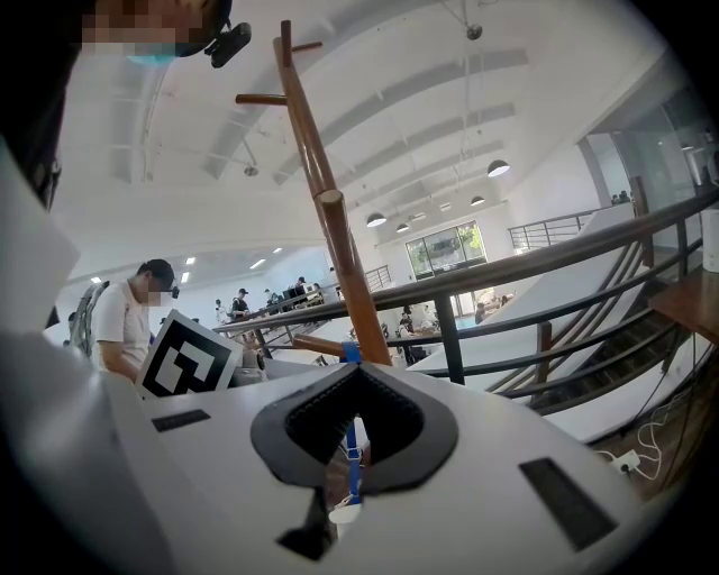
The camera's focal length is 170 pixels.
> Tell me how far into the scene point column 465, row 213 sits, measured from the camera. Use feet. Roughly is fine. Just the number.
17
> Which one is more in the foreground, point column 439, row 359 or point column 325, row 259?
point column 439, row 359
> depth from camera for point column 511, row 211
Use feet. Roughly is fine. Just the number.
14
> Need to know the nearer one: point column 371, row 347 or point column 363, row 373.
point column 363, row 373
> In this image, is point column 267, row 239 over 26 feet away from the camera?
No.
